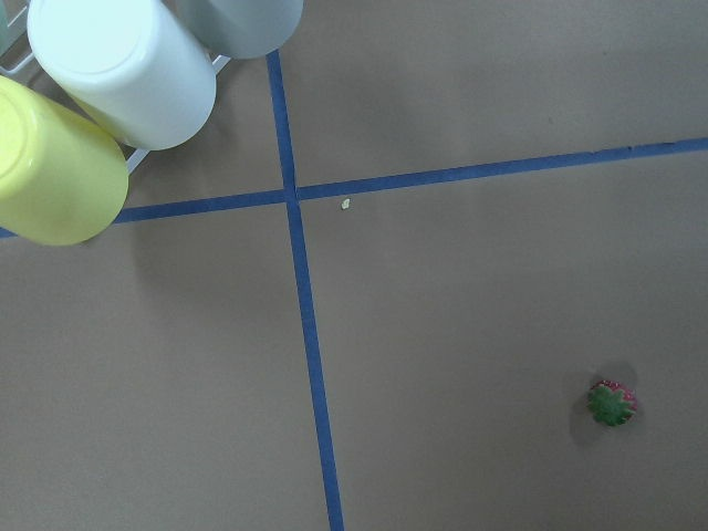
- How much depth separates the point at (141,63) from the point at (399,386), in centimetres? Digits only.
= 15.0
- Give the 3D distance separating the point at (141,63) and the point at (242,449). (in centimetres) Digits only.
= 26.0
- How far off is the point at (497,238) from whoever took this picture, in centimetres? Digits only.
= 38.9
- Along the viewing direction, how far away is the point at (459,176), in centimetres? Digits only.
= 39.0
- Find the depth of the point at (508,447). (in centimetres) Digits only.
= 37.9
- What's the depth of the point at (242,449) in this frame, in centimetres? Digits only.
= 36.6
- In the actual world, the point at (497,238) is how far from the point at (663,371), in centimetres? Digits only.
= 16.2
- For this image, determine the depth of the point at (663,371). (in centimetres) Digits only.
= 39.1
